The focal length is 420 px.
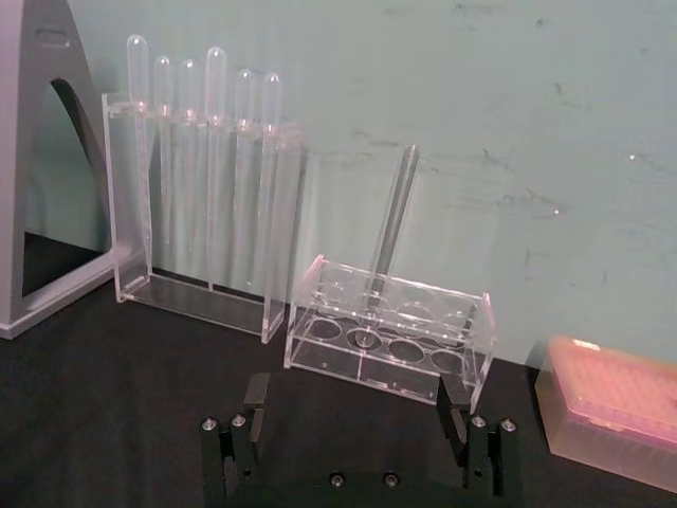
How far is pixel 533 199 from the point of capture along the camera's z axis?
1.112 feet

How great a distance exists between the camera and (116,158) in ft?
1.14

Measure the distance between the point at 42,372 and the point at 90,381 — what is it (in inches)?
1.41

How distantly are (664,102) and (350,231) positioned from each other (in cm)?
25.5

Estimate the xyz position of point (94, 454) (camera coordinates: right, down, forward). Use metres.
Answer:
(-0.145, 0.120, 0.248)

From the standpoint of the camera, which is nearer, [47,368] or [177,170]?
[47,368]

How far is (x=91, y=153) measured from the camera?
1.247 feet

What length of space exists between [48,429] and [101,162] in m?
0.24

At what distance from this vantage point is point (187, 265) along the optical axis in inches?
17.86

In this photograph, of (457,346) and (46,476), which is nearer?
(46,476)

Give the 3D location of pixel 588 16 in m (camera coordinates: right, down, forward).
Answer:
(0.174, -0.164, 0.284)

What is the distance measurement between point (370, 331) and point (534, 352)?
155mm

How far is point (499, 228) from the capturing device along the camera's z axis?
1.163 ft

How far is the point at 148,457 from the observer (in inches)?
9.92

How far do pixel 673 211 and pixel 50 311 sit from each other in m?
0.51

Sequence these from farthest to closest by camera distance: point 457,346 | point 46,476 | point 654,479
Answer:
point 457,346, point 654,479, point 46,476

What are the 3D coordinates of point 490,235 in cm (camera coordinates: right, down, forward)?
(13.3, -1.6, 35.9)

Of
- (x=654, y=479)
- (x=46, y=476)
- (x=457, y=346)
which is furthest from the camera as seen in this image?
(x=457, y=346)

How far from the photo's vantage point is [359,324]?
399 mm

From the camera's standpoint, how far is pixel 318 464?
0.873 feet

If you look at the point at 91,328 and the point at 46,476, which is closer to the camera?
the point at 46,476

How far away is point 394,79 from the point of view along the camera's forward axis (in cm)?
33.1

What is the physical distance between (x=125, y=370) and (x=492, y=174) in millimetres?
327
